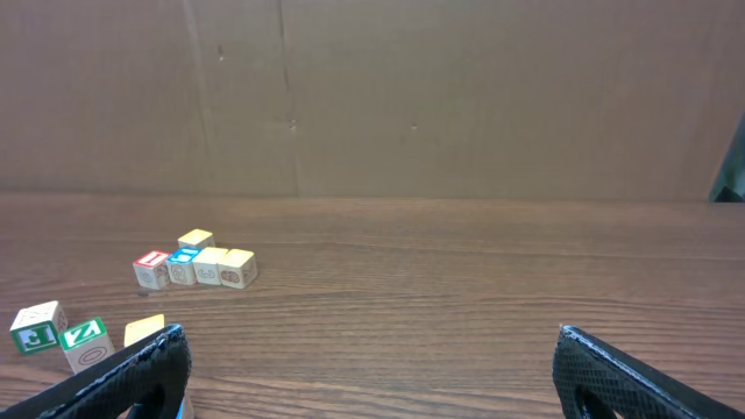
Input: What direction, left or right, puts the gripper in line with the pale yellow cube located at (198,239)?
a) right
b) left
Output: b) left
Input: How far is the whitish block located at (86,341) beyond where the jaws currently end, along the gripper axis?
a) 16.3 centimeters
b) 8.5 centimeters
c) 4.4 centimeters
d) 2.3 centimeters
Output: a) 16.3 centimeters
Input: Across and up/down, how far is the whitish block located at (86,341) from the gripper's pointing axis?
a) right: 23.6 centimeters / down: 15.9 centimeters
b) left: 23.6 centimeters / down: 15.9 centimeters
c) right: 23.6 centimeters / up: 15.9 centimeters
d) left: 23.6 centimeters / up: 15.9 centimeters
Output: b) left: 23.6 centimeters / down: 15.9 centimeters
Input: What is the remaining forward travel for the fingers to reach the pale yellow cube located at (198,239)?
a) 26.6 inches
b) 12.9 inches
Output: b) 12.9 inches
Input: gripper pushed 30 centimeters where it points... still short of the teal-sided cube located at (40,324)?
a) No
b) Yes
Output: a) No
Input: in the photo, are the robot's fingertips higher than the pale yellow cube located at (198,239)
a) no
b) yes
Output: a) no
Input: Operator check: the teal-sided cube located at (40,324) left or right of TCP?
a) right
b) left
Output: b) left
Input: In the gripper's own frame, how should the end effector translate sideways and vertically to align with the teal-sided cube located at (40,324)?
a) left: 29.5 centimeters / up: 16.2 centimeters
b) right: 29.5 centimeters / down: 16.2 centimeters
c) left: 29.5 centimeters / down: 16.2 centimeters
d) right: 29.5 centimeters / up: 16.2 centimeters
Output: c) left: 29.5 centimeters / down: 16.2 centimeters
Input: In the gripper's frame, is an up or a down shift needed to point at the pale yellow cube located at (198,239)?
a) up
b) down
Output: b) down
